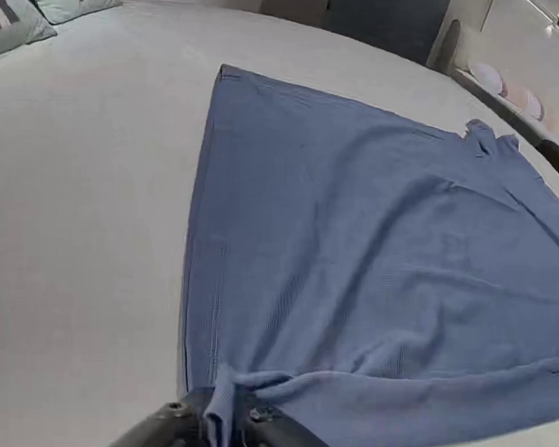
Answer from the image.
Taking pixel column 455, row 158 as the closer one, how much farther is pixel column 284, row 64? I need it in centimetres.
12.9 centimeters
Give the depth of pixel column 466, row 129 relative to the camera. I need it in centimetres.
62.7 centimeters
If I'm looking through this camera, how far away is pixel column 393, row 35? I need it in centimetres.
262.8 centimeters
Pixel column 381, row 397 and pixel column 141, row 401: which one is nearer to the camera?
Pixel column 141, row 401
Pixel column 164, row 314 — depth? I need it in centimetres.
15.4 centimeters
